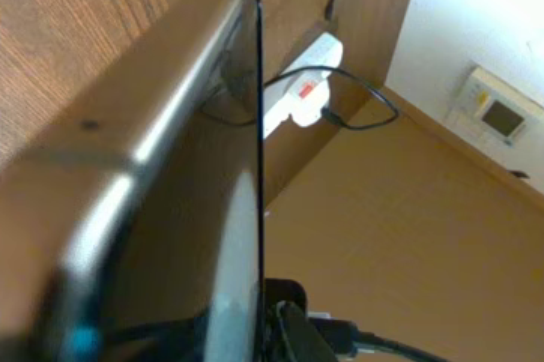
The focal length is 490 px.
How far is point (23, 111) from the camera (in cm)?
31.2
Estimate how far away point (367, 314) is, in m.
0.845
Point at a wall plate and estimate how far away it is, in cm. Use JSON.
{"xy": [501, 110], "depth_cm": 80.0}
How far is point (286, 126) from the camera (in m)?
0.728
